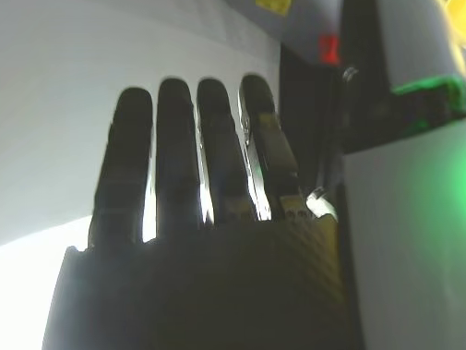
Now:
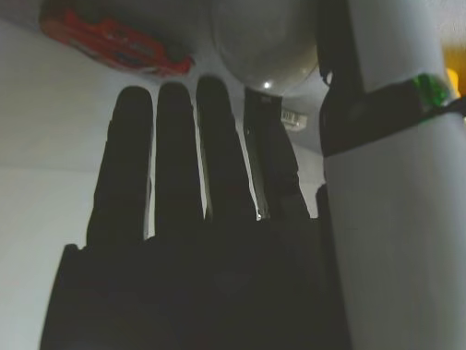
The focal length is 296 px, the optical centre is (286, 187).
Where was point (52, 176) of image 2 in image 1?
out of view
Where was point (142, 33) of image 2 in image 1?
out of view
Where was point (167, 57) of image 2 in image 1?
out of view
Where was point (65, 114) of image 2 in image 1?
out of view
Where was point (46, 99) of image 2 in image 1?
out of view
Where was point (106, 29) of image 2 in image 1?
out of view
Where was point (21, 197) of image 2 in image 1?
out of view
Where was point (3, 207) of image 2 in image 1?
out of view
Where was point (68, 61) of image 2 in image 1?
out of view
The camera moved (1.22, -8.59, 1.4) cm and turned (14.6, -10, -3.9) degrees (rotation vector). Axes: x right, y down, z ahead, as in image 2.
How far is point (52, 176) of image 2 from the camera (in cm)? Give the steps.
Same point in image 1: out of view, so can't triangulate
Estimated depth ~ 20.8 cm
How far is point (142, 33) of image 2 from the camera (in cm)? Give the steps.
Same point in image 1: out of view, so can't triangulate
Estimated depth ~ 16.0 cm
